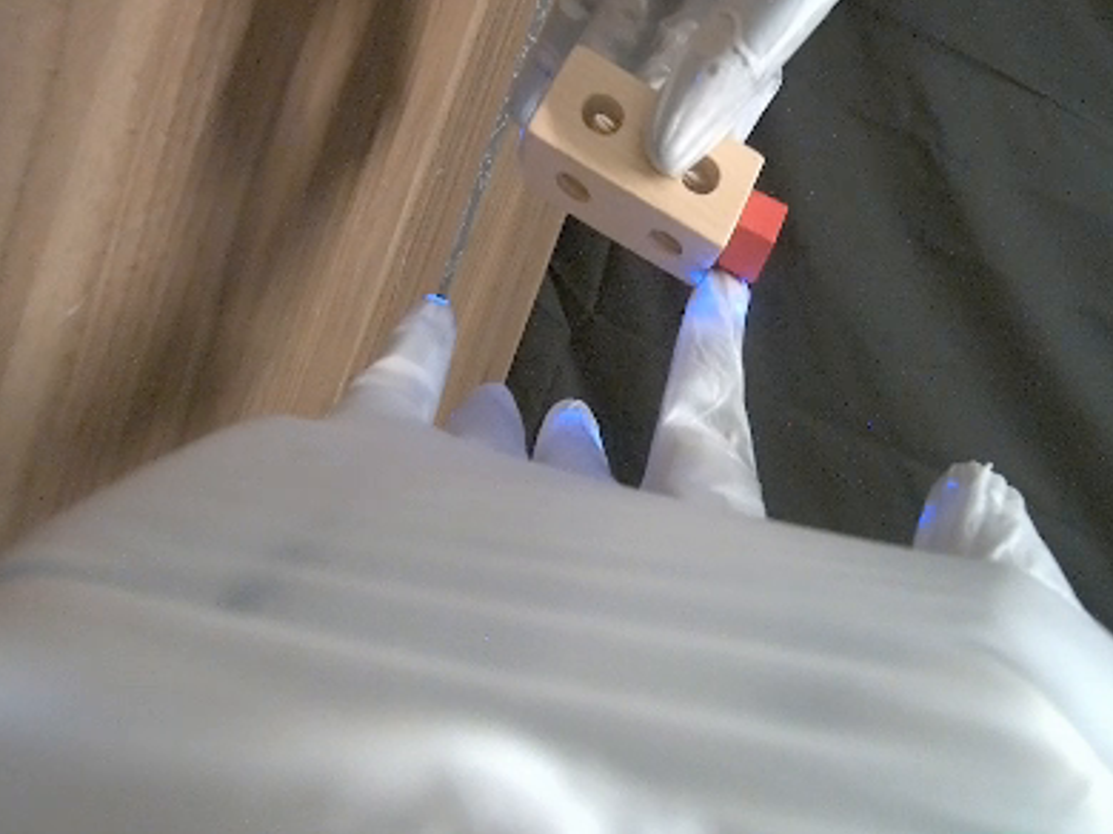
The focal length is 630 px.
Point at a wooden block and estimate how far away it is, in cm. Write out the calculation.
Position in the image: (669, 215)
Opposite edges: (540, 107), (735, 227)
Size in pixels = sqrt((735 - 540)**2 + (227 - 107)**2) = 229 px
True size ~ 6.2 cm
Depth = focal length * true size / size in pixels = 630 * 6.2 / 229 = 17.1 cm
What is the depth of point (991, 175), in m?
0.659
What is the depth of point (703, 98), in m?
0.170
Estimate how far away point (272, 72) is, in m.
0.212
